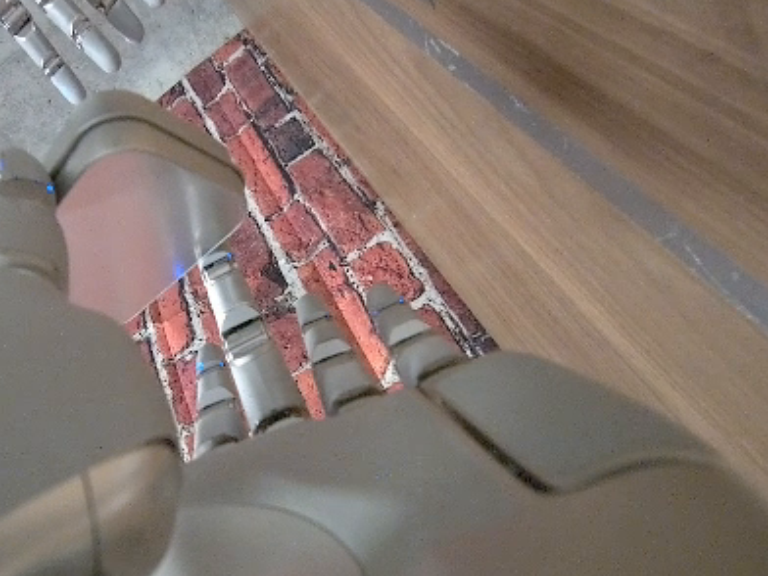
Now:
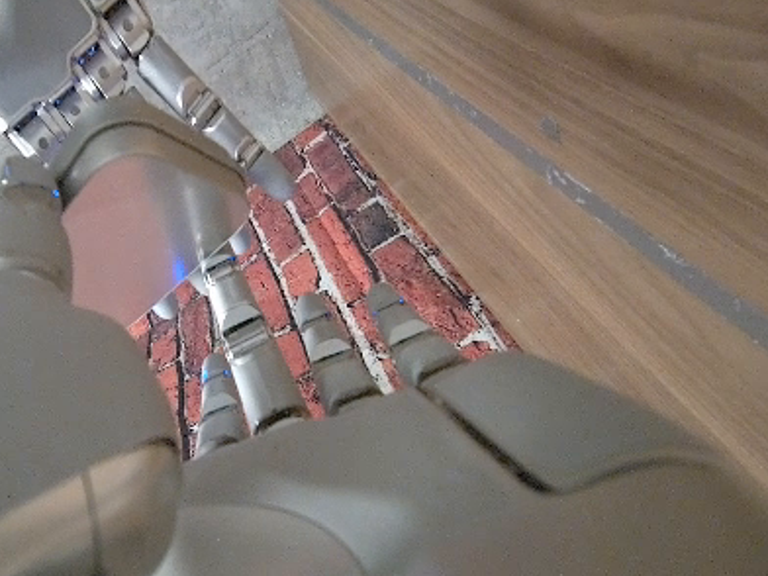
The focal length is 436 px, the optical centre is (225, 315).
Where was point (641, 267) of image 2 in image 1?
[500, 126]
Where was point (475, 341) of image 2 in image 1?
[378, 243]
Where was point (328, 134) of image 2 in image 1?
[246, 49]
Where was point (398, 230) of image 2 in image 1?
[313, 143]
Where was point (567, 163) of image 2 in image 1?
[440, 28]
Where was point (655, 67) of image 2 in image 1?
out of view
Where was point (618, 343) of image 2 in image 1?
[487, 214]
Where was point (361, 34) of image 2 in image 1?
out of view
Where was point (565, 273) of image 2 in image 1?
[446, 152]
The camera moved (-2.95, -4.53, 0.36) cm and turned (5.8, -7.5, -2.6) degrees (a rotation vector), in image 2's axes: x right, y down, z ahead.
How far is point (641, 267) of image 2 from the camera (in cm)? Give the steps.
Match in image 1: (500, 126)
Lens distortion: small, but non-square pixels can throw off triangulation
Depth ≈ 24.3 cm
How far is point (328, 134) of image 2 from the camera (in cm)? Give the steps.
Match in image 1: (246, 49)
Lens distortion: small, but non-square pixels can throw off triangulation
Depth ≈ 82.7 cm
